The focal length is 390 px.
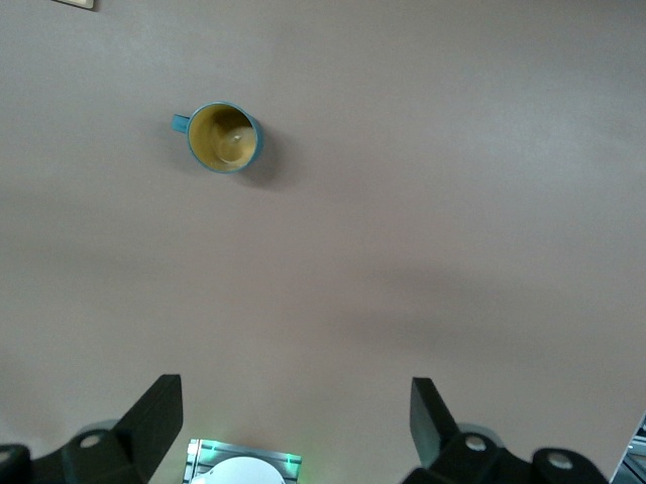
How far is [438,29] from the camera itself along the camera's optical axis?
1.703 ft

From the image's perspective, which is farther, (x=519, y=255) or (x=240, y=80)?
(x=519, y=255)

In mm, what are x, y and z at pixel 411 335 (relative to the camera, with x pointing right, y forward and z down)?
(137, 625, 147)

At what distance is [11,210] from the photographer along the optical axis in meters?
0.555

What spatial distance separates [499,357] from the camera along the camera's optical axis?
0.640m

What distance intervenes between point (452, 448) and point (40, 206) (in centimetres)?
64.2

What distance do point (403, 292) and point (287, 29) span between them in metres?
0.410

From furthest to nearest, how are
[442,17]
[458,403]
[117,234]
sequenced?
[458,403]
[117,234]
[442,17]

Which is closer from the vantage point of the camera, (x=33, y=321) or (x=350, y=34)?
(x=350, y=34)

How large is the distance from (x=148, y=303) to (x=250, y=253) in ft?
0.581

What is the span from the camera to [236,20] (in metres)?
0.509

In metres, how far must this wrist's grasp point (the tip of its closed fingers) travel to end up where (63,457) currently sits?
0.086

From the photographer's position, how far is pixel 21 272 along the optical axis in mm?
578

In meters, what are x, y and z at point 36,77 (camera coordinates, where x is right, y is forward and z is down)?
(-0.384, 0.515, -0.222)

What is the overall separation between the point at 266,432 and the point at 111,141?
51.7 cm

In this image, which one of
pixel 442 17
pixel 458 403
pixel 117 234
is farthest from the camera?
pixel 458 403

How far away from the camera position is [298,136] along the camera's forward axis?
54.6 cm

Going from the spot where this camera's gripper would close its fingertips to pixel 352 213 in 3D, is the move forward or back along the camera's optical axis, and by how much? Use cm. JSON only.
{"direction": "forward", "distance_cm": 41.1}

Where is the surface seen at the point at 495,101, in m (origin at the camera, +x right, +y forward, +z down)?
(0.237, 0.544, -0.200)

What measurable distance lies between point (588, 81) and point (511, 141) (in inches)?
5.17

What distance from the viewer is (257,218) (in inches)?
22.51

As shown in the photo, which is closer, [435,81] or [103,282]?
[435,81]

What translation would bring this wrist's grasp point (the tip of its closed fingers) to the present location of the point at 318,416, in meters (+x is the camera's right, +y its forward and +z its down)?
(-0.001, 0.491, 0.232)

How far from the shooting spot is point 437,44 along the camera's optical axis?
0.523m

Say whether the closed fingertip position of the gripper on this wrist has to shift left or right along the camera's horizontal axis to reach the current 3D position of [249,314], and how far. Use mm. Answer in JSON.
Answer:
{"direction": "left", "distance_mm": 107}

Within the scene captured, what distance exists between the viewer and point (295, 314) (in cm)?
60.9

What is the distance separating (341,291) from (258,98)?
0.305 meters
